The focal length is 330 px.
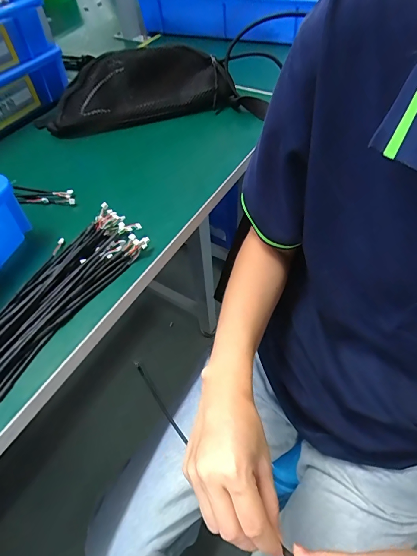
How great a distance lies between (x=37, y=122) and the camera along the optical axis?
56.3 cm

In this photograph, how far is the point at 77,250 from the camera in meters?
0.356

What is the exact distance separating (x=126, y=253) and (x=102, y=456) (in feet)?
3.019

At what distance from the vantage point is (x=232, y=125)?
549mm

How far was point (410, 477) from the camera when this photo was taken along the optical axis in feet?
1.263

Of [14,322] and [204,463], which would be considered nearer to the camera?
[204,463]

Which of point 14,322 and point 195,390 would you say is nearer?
point 14,322

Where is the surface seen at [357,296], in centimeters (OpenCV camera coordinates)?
(13.9, 1.8, 31.2)

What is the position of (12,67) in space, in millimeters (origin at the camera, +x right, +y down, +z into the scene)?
(-282, -304, 480)

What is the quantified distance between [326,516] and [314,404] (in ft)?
0.510

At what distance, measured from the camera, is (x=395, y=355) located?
333 mm

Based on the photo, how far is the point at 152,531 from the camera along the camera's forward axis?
1.388 feet

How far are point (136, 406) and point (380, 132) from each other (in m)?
1.121

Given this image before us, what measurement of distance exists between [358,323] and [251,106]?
0.389 m

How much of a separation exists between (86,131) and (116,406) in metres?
0.891

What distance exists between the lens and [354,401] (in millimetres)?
363

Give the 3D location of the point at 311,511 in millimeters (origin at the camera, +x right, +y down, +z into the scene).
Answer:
(132, 301, 430)

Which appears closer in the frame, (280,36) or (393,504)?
(393,504)

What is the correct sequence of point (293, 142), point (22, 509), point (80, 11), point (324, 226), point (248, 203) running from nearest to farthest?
1. point (293, 142)
2. point (324, 226)
3. point (248, 203)
4. point (80, 11)
5. point (22, 509)

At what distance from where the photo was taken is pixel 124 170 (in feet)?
1.679

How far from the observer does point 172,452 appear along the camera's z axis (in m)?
0.452

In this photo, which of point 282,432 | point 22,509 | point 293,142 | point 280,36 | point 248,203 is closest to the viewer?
point 293,142

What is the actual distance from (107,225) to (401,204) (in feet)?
0.950
